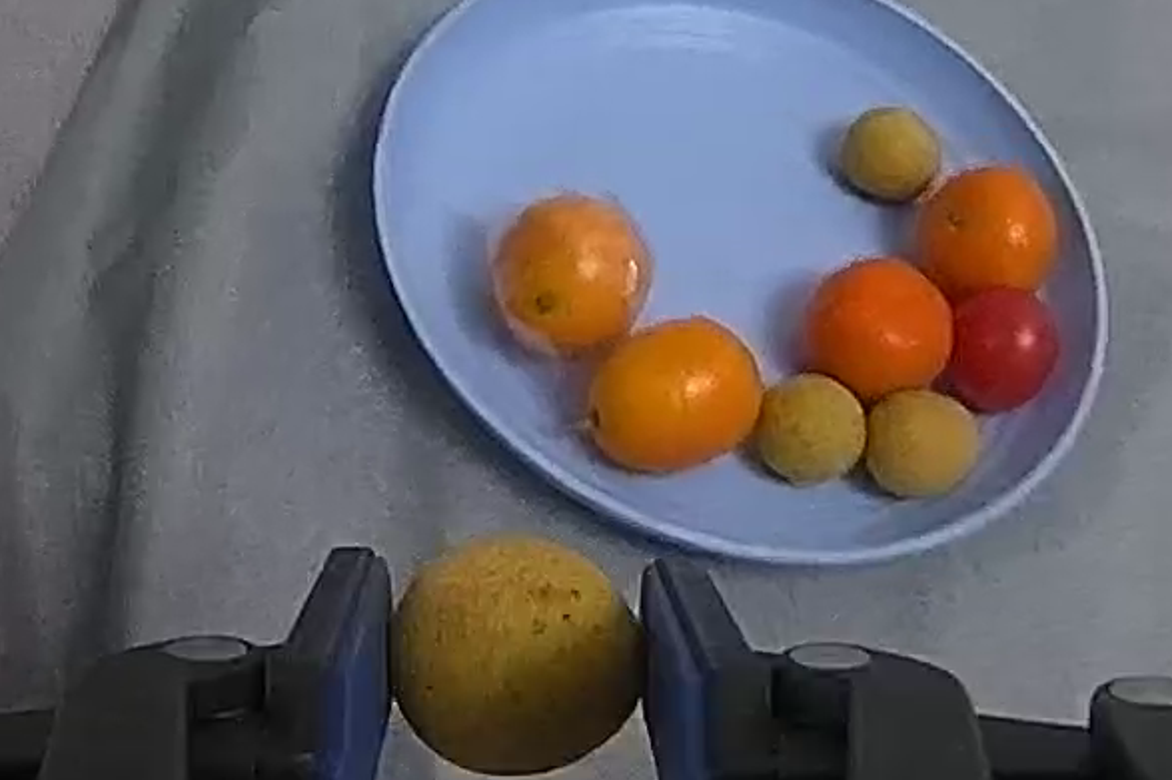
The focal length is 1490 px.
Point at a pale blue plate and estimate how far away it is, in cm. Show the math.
Position in the image: (689, 82)
Edge pixels: (435, 25), (1041, 479)
Size in the image = sqrt((1041 - 435)^2 + (479 - 25)^2) = 757 px
Actual size: about 19.7 cm
Depth = focal length * actual size / size in the image = 1490 * 19.7 / 757 = 38.8 cm
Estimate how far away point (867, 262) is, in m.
0.36
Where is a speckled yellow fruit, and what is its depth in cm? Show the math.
Position in the image: (514, 659)
Edge pixels: (516, 537), (516, 773)
Size in the image = 773 - 537 = 236 px
Actual size: about 2.2 cm
Depth = focal length * actual size / size in the image = 1490 * 2.2 / 236 = 13.9 cm
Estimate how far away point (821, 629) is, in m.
0.33
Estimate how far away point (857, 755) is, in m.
0.09
